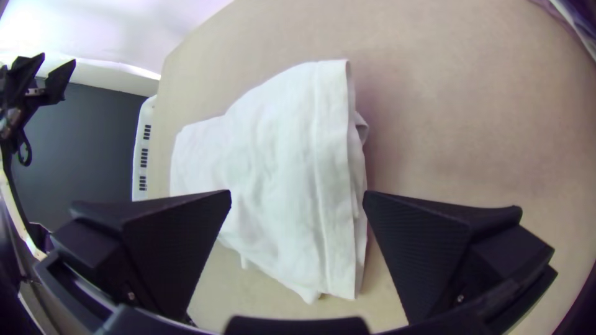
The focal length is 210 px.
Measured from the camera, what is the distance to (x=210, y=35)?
37.0 centimetres

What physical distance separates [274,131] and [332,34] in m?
0.12

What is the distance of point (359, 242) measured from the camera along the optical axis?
5.24 inches

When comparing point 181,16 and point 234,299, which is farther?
point 181,16

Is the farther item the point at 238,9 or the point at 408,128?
the point at 238,9

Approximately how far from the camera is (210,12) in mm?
444

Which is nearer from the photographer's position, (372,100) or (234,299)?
(372,100)

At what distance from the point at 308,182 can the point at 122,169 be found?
1.71 metres

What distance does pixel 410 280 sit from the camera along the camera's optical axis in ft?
0.20

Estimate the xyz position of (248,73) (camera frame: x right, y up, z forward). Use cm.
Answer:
(-6.6, 9.0, 26.5)

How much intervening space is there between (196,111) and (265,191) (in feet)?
0.89

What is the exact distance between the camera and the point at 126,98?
46.82 inches

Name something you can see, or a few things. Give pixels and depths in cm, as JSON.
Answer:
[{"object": "shirt", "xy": [280, 162], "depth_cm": 14.5}]

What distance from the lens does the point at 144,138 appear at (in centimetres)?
90.4

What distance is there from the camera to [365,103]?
16.3cm

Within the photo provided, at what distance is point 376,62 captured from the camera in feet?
0.52

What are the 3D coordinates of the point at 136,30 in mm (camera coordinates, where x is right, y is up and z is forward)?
(-528, 365, 469)
